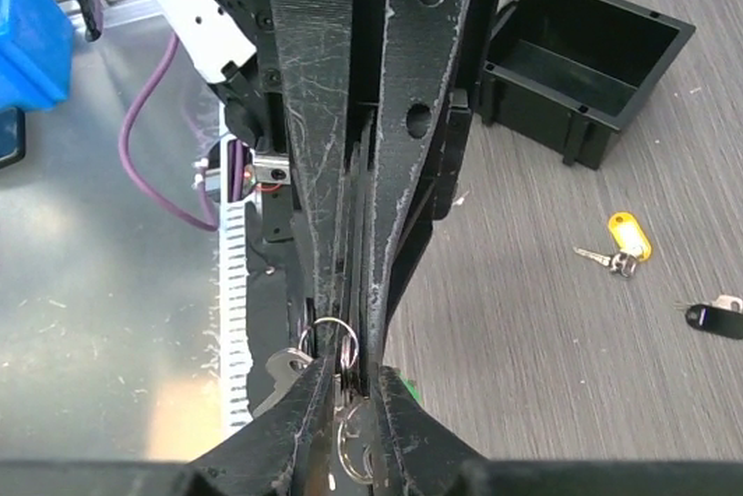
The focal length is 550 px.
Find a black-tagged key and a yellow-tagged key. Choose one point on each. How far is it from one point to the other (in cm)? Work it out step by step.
Black-tagged key: at (710, 319), depth ≈ 43.6 cm
Yellow-tagged key: at (626, 231), depth ≈ 47.4 cm
Difference in the image plane ≈ 9.1 cm
Depth difference = 47.4 - 43.6 = 3.8 cm
Straight-line distance = √(difference in the image plane² + depth difference²) = √(9.1² + 3.8²) = 9.9 cm
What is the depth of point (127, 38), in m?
0.678
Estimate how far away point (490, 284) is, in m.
0.486
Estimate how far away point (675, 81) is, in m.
0.517
